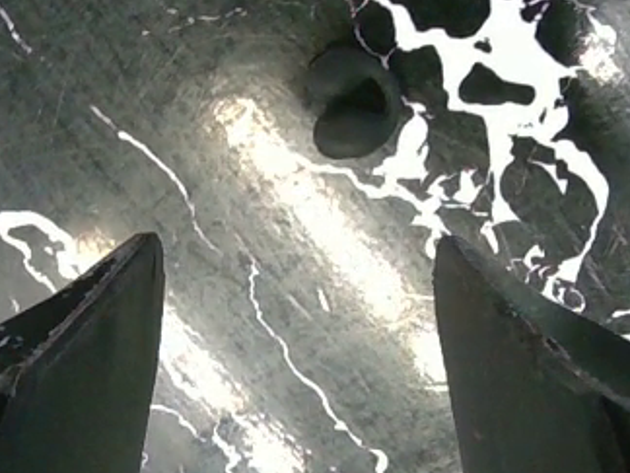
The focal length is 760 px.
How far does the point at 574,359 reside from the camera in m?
0.087

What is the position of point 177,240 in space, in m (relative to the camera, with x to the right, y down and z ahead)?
(-0.039, 0.001, 0.218)

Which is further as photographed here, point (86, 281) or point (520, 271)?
point (520, 271)

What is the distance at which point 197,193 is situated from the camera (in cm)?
21.0

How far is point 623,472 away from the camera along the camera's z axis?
0.207 ft

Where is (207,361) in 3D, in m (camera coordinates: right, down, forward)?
(-0.033, 0.037, 0.234)

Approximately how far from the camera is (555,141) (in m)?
0.184

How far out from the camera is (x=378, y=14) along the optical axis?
0.589 ft

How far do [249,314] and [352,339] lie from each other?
0.100 feet

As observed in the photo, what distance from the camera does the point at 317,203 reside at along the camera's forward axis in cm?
20.4

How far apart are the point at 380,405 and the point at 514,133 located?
90mm

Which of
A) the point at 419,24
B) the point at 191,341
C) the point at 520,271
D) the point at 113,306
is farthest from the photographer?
the point at 191,341

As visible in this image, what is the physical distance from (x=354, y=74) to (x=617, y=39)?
2.40 inches

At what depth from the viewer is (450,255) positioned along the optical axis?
0.134 meters

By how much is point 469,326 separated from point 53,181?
144 millimetres

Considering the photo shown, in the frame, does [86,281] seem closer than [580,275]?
Yes

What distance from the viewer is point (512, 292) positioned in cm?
11.1

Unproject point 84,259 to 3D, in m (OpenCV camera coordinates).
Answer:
(-0.069, 0.007, 0.228)

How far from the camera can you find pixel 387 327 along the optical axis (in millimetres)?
216

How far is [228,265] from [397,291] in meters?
0.048

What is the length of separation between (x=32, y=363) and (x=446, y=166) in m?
0.128

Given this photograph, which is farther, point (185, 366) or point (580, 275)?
point (185, 366)

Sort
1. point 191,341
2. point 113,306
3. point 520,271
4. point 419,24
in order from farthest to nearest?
1. point 191,341
2. point 520,271
3. point 419,24
4. point 113,306
